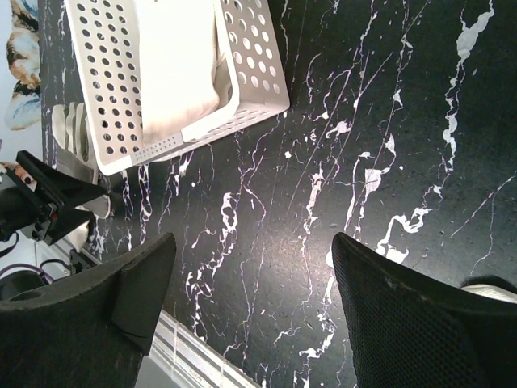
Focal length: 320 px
Query: What side-to-side motion aligns the claw with the white slotted storage basket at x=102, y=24? A rough figure will do. Write numbers in words.
Result: Left eighteen centimetres.
Query: How far must the jaws travel forward to reach the level of the white slotted storage basket? A rough figure will do. Write numbers in words.
Result: Thirty centimetres.
